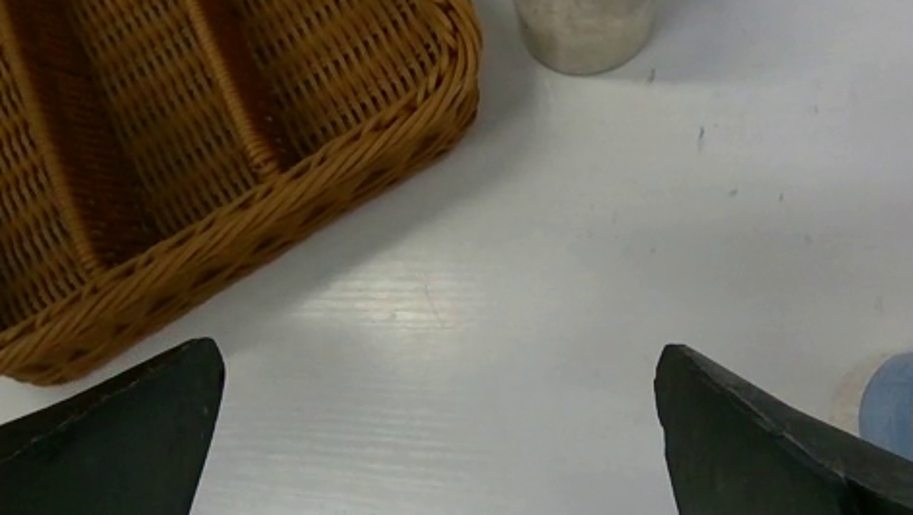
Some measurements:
Distance from the jaw tips to the wicker basket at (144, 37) along the approach axis?
10 in

Is the wicker basket to your left, gripper-wise?
Yes

